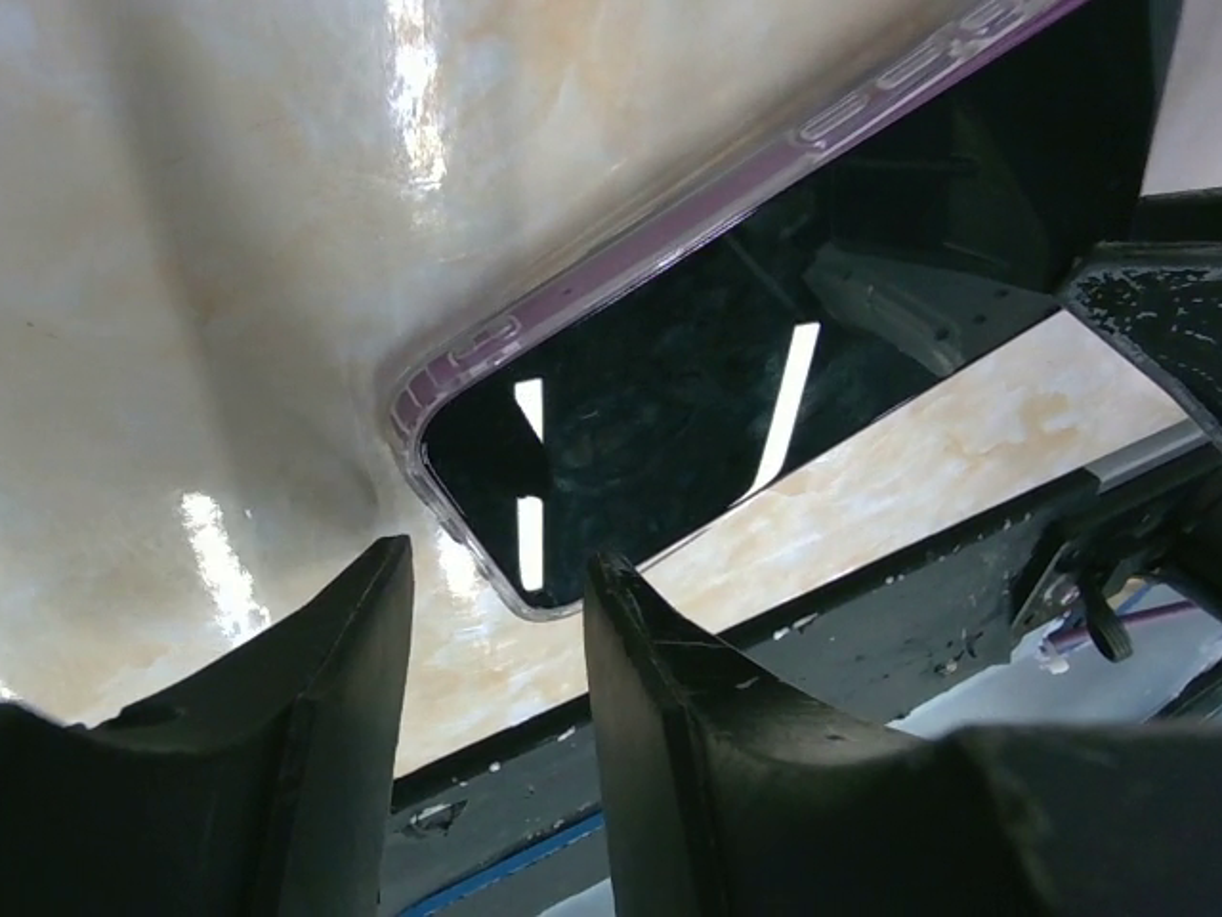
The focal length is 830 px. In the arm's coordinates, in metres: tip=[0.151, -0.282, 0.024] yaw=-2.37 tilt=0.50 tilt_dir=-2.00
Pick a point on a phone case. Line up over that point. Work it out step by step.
Phone case: at (434, 386)
Going straight down, the gripper lands at: (468, 532)
Gap right in the image ≈ -0.005 m
Gap up in the image ≈ 0.034 m
Image right, in the arm's axes = (cos(yaw), sin(yaw)) = (cos(-2.37), sin(-2.37)) = (-0.717, -0.697)
Image up, in the arm's axes = (-sin(yaw), cos(yaw)) = (0.697, -0.717)
Move = gap right × image right + gap up × image up = -0.005 × (-0.717, -0.697) + 0.034 × (0.697, -0.717) = (0.027, -0.021) m
Goal = tip + move = (0.151, -0.282) + (0.027, -0.021) = (0.178, -0.303) m
Length of the move = √(0.027² + (-0.021)²) = 0.034 m
Lined up before moving (within 0.02 m)? 0.034 ≥ 0.02, so no
